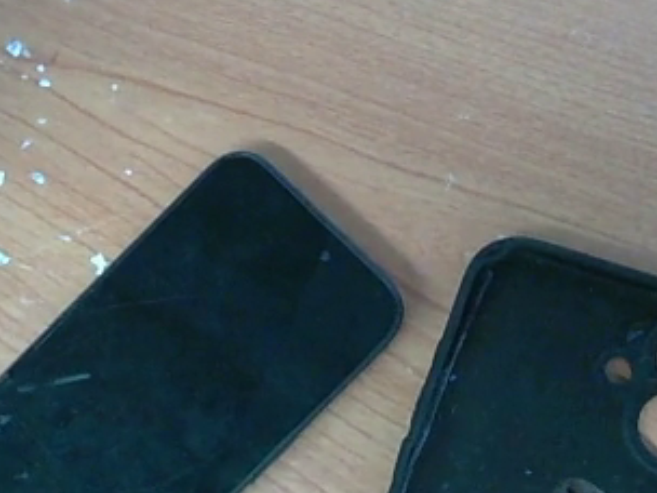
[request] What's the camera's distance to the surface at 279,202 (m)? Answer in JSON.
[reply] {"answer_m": 0.236}
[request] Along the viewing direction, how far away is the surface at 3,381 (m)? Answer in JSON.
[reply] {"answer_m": 0.237}
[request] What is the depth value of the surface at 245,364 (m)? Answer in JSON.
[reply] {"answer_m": 0.229}
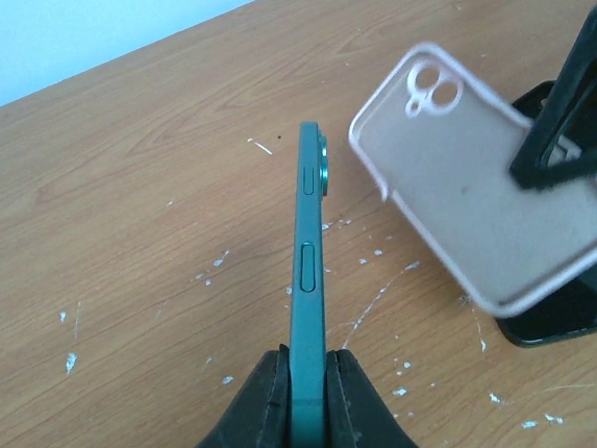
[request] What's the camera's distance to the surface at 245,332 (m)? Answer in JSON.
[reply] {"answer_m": 0.256}
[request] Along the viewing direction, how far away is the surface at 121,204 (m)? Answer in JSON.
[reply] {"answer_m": 0.346}
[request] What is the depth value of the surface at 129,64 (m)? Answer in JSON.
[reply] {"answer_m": 0.494}
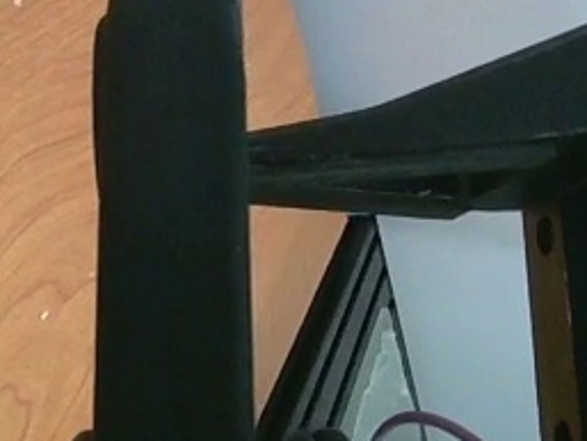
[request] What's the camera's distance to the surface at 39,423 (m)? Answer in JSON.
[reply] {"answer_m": 0.304}
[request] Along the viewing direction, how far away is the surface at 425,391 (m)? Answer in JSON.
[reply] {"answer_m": 0.761}
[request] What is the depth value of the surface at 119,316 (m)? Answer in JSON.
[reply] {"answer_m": 0.068}
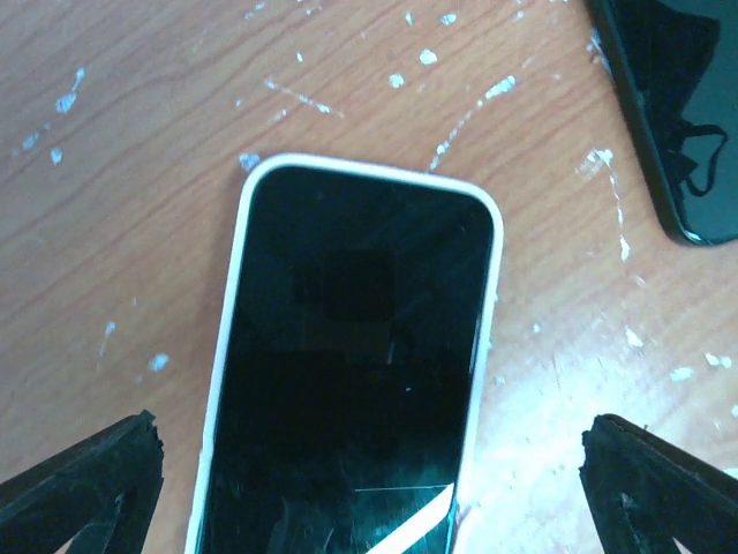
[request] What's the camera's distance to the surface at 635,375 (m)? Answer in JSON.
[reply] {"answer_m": 0.140}
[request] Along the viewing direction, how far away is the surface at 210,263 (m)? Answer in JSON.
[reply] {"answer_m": 0.138}
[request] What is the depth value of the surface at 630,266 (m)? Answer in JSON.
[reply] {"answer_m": 0.140}
